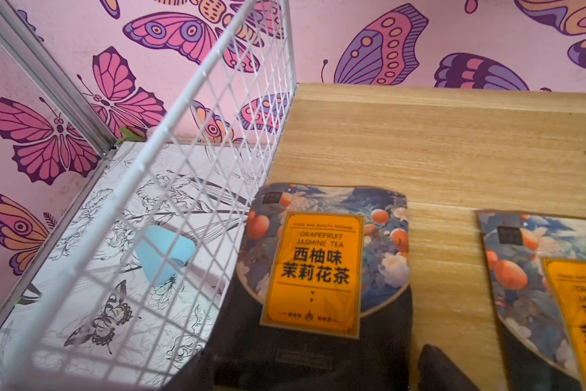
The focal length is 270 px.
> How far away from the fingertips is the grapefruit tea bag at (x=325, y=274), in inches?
1.3 in
